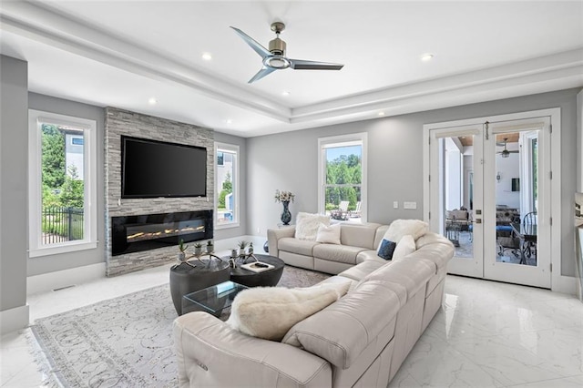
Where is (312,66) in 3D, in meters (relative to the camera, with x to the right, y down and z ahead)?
(0.20, -1.22, 2.69)

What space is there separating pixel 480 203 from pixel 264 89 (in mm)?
3816

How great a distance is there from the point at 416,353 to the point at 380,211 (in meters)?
3.02

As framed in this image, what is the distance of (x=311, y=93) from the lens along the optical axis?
4.65 meters

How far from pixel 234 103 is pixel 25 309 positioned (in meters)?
3.52

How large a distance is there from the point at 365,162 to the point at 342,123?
936mm

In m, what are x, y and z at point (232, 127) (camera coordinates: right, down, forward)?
(-1.24, -1.41, 5.95)

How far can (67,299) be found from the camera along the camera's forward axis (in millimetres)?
3607

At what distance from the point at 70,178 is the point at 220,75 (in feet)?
9.21

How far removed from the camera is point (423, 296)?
2.33 meters

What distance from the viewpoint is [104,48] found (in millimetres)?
2891

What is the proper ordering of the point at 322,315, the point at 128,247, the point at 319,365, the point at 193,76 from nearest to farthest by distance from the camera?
1. the point at 319,365
2. the point at 322,315
3. the point at 193,76
4. the point at 128,247

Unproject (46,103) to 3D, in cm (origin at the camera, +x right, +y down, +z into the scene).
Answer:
(-349, -129, 401)

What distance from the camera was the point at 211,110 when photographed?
473 cm

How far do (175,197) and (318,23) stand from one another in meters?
4.10

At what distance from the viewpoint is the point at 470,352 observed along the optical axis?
2426 mm

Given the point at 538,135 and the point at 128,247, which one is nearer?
the point at 538,135

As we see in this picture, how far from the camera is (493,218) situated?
425 cm

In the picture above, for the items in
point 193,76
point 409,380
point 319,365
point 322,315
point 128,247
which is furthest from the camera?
point 128,247

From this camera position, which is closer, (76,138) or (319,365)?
(319,365)

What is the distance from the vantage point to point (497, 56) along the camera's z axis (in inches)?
132

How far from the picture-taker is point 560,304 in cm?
339
